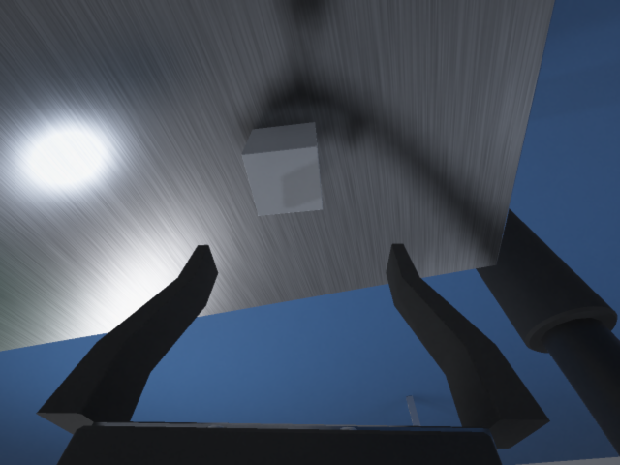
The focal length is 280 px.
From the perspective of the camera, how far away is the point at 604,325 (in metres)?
0.29

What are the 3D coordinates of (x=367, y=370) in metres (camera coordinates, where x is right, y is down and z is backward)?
(0.361, 0.866, -1.755)

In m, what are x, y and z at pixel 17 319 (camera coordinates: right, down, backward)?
(-0.327, 0.097, -0.313)

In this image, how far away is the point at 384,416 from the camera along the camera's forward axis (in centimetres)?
223.7

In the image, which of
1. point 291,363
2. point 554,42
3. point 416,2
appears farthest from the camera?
point 291,363

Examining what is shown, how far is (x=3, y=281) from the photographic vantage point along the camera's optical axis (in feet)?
0.90

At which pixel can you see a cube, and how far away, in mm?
(284, 169), 159 mm

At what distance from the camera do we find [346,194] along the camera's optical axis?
8.58 inches

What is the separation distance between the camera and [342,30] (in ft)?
0.50

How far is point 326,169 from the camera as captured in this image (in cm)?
20.5

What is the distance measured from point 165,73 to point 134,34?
0.071 ft

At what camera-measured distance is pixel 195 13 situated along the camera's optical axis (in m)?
0.15

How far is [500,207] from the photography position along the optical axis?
228 mm

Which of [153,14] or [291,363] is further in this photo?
[291,363]

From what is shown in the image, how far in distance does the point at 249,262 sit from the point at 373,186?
0.13 metres

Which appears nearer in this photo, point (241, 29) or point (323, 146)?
point (241, 29)

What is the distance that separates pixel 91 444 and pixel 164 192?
7.10 inches

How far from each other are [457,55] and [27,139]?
0.28 m
